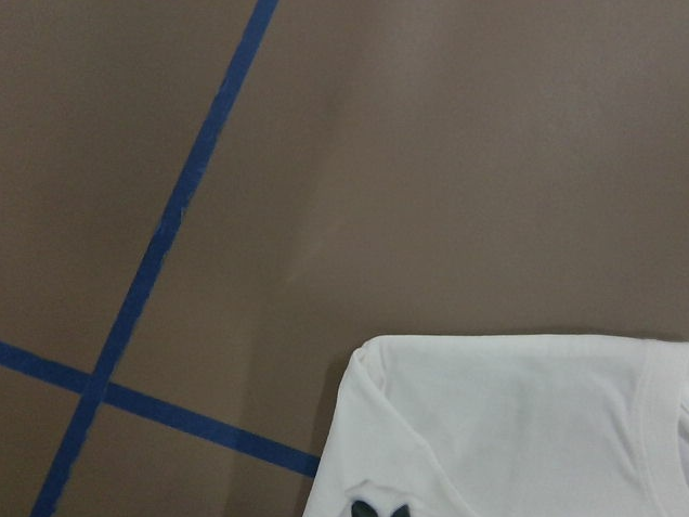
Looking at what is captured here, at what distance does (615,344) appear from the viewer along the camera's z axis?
270 mm

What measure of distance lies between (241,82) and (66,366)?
163 mm

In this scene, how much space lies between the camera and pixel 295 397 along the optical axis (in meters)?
0.248

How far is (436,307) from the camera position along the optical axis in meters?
0.262

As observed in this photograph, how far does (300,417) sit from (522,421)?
0.369ft

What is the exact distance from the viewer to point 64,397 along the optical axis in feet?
0.766

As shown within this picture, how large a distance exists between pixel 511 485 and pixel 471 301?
94mm

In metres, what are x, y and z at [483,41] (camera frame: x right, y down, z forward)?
(0.078, -0.122, 0.284)

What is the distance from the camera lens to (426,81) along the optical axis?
27.6cm

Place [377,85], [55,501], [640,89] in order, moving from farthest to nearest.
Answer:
[640,89] > [377,85] > [55,501]

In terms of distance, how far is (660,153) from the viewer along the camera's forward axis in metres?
0.291

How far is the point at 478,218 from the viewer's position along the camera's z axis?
10.68 inches

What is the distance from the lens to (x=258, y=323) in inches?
9.82

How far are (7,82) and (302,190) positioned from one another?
153 millimetres

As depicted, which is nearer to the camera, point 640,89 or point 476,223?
point 476,223

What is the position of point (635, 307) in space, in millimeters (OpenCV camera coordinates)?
(161, 27, 278)

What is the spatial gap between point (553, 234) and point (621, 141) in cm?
7.1

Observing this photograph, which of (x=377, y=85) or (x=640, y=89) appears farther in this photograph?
(x=640, y=89)

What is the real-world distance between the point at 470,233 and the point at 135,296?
6.81 inches

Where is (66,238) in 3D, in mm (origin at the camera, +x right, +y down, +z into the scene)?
(-133, -9, 241)

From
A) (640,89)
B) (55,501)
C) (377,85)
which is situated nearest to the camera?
(55,501)

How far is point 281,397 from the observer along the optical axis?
24.7 cm
